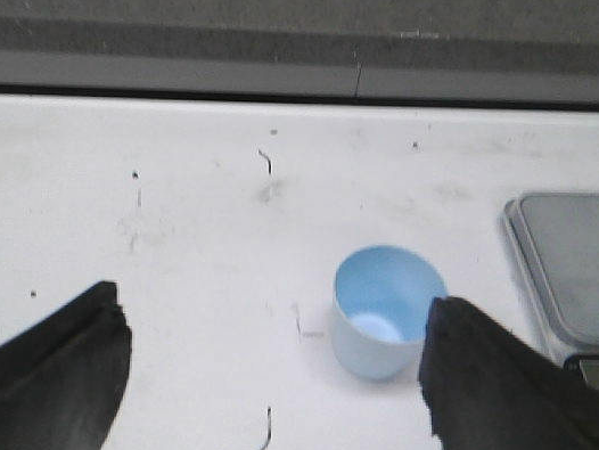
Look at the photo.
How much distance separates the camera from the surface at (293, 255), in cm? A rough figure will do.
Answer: 48
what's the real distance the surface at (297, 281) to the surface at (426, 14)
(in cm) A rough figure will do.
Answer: 31
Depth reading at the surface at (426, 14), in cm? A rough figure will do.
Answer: 56
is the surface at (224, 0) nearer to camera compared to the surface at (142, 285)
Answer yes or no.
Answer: No.
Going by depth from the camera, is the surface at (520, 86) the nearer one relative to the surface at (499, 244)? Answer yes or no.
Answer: No.
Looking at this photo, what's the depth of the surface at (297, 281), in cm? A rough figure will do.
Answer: 46
